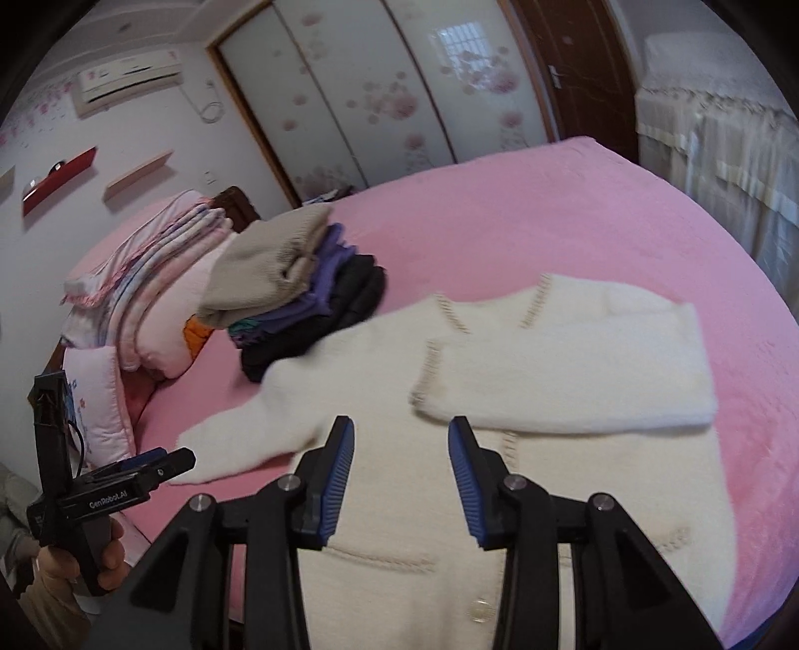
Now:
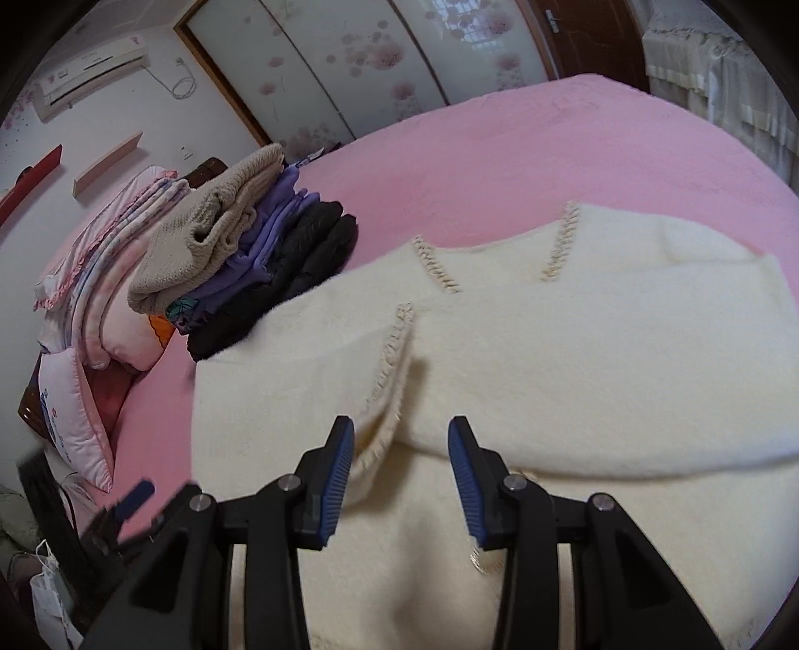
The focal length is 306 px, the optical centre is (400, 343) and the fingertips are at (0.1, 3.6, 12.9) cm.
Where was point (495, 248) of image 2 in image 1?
[492, 304]
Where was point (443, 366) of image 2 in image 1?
[457, 379]
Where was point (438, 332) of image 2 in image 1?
[453, 360]
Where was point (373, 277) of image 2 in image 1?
[406, 319]
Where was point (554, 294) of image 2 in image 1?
[531, 336]
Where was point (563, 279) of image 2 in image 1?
[537, 327]
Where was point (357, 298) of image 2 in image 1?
[393, 333]
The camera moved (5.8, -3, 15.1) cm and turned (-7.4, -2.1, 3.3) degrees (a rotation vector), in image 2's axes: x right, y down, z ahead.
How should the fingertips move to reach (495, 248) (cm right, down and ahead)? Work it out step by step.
Match in image 1: (492, 304)
Lens distortion: small
Corrected for the turn = (492, 304) rotated by (7.4, 2.1, -3.3) degrees = (503, 256)
Shift in x = 503 - 495 = 8 px, too small to triangulate
Estimated depth ~ 31.5 cm
Right of the camera ~ 10.4 cm
Down from the camera ~ -10.5 cm
From the fingertips = (right, down, depth) - fingertips = (10.4, -10.5, 31.5) - (0.1, 3.6, 12.9) = (10.3, -14.1, 18.6) cm
Between the fingers? no
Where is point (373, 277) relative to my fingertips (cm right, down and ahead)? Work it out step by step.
Match in image 1: (406, 319)
Lens distortion: small
Corrected for the turn = (406, 319) rotated by (7.4, 2.1, -3.3) degrees = (415, 278)
Shift in x = 415 - 373 = 42 px
Pixels from centre = 415 - 400 = 15 px
Depth = (focal length * move right - pixels from centre * move ahead) / shift = (306 * 5.8 - 15 * 15.1) / 42 = (1774.8 - 226.5) / 42 = 1548.3 / 42 = 36.9 cm
Right of the camera ~ -3.3 cm
Down from the camera ~ -8.1 cm
From the fingertips = (right, down, depth) - fingertips = (-3.3, -8.1, 36.9) - (0.1, 3.6, 12.9) = (-3.4, -11.7, 24.0) cm
Between the fingers? no
